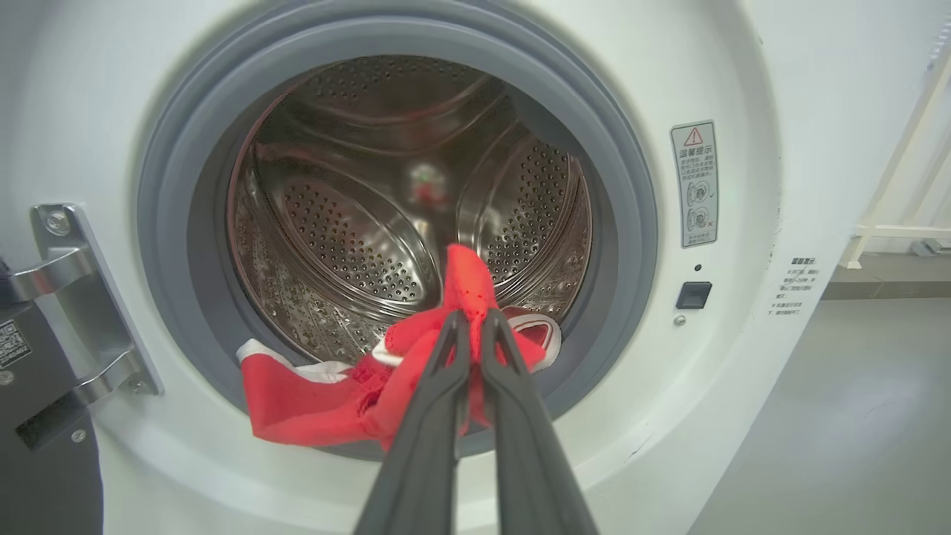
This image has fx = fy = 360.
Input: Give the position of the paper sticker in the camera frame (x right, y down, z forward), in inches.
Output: [5.1, -3.6, 8.5]
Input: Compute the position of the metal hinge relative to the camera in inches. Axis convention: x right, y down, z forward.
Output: [-9.5, 2.1, 9.1]
